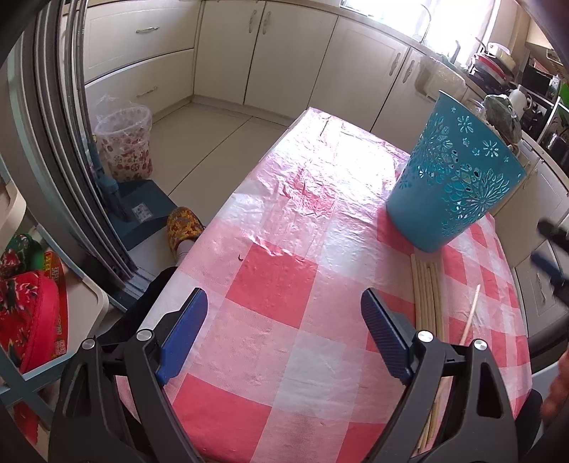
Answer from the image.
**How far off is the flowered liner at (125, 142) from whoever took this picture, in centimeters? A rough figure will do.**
Maybe 52 centimeters.

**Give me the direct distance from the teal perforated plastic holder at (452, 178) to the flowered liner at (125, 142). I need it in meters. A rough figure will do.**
Looks like 0.79 meters.

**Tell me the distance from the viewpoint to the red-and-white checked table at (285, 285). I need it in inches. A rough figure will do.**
Its depth is about 6 inches.

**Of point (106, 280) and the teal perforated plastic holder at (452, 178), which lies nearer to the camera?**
That would be the teal perforated plastic holder at (452, 178).

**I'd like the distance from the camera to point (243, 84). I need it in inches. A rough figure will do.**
Maybe 40 inches.

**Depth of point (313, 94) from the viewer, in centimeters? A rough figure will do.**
About 97 centimeters from the camera.

